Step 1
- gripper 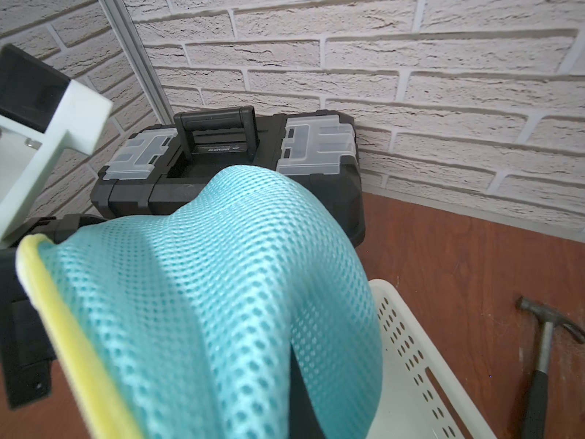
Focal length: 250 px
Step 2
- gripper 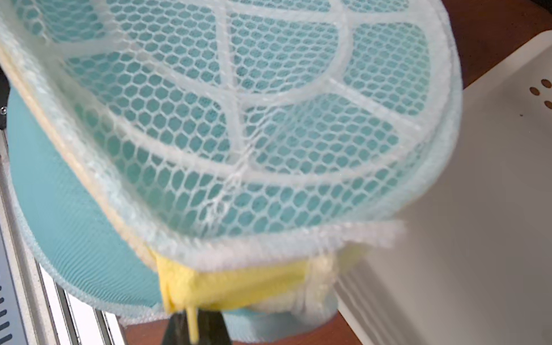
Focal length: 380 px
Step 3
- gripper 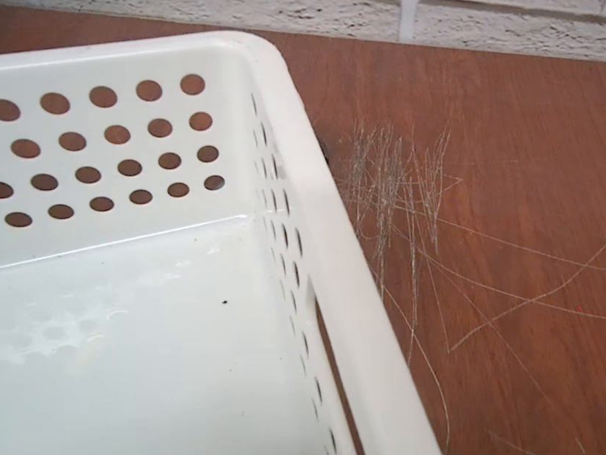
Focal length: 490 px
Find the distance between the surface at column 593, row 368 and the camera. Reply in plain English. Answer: It's 19.5 cm away.
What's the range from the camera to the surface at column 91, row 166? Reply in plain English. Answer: The depth is 23.7 cm.
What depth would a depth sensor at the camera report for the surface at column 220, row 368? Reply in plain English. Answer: That's 20.9 cm.
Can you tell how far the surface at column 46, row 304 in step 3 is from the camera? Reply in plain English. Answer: It's roughly 23.4 cm from the lens.
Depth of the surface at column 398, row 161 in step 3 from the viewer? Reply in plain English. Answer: Around 28.8 cm.
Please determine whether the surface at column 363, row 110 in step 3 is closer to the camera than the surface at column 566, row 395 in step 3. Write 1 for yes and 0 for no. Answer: 0
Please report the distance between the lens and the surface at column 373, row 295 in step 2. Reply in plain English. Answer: 36.8 cm or so.
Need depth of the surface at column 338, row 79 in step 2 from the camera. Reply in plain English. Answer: Somewhere near 13.3 cm.
